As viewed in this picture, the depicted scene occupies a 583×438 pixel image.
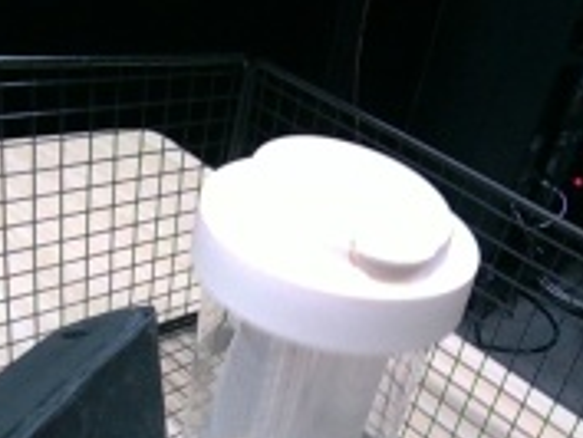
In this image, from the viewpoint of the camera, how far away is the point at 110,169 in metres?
0.611

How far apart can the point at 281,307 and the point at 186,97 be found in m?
1.354

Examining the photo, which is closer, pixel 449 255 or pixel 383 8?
pixel 449 255

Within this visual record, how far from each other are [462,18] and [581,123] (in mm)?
463

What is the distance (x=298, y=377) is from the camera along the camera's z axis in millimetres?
205

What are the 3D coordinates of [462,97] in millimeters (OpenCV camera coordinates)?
(386, -273, 1593)

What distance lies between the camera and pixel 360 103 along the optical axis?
1668 millimetres

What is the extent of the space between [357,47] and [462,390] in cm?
125.3

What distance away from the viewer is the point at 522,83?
1.507 metres

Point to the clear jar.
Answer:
[301,433]

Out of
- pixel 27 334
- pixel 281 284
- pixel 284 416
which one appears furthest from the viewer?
pixel 27 334

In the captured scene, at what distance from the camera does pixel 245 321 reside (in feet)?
0.651

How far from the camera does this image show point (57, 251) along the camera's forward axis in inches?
19.38

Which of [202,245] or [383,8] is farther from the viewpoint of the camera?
[383,8]

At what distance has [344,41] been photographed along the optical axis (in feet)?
5.219

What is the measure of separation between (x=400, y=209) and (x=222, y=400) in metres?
0.081

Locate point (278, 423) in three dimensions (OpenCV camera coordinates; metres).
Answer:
(-0.004, 0.062, 0.216)

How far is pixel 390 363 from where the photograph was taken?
206 millimetres
